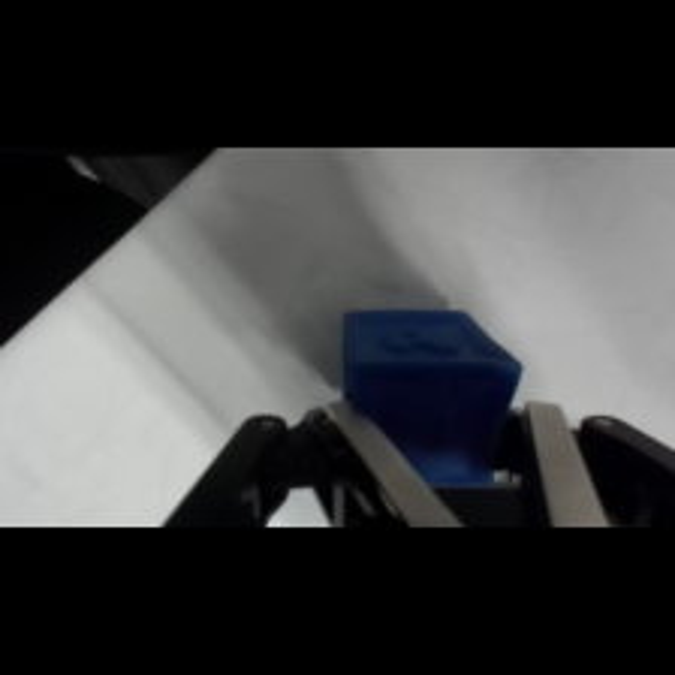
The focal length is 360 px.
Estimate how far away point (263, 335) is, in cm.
18.6
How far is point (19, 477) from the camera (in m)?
0.22
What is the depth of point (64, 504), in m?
0.22
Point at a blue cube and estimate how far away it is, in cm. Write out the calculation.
Position in the image: (438, 384)
Opposite edges: (348, 397), (510, 397)
Apparent size = 510 - 348 = 162 px
Physical size: about 5.1 cm
Distance from the camera = focal length * physical size / apparent size = 360 * 5.1 / 162 = 11.3 cm
